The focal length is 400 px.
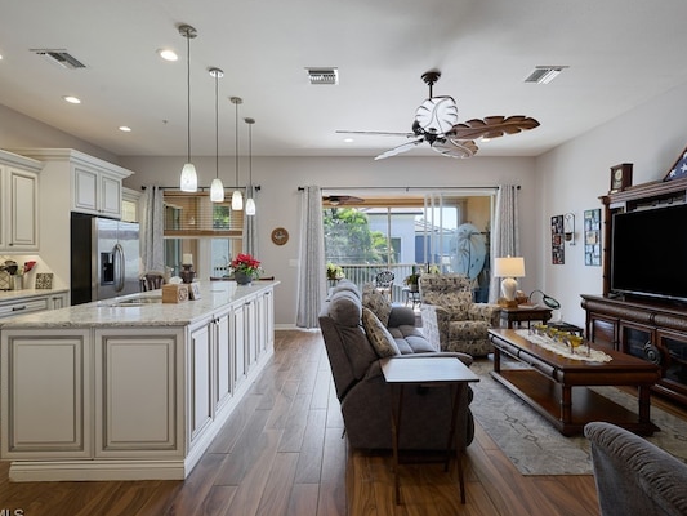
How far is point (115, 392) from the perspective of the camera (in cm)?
233

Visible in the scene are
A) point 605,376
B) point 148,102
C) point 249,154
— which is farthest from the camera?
point 249,154

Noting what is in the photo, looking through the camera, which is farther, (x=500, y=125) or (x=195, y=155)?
(x=195, y=155)

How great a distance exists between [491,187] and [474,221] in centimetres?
81

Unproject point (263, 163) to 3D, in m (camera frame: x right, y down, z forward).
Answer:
(-1.38, -1.63, 6.87)

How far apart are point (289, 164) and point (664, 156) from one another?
16.9 ft

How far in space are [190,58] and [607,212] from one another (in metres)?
4.48

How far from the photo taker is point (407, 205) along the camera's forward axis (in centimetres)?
863

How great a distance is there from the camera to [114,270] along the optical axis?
200 inches

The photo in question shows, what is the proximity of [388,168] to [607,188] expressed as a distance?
326 centimetres

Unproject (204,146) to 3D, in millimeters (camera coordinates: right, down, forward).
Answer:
(-2173, -1744, 6234)

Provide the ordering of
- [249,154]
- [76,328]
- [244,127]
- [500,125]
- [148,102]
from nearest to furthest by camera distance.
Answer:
[76,328]
[500,125]
[148,102]
[244,127]
[249,154]

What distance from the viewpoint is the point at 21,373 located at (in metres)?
2.31

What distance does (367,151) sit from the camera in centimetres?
652

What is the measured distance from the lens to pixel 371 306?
431 centimetres

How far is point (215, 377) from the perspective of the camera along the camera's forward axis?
2.86 m

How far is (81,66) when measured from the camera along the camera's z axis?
11.7 ft

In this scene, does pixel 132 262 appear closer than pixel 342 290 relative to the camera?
No

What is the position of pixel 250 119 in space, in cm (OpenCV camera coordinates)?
(-115, -172, 495)

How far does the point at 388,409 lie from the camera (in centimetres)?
254

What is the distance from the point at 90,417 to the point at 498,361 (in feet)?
11.5

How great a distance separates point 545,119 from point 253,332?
14.4 feet

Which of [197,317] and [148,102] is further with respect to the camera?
[148,102]
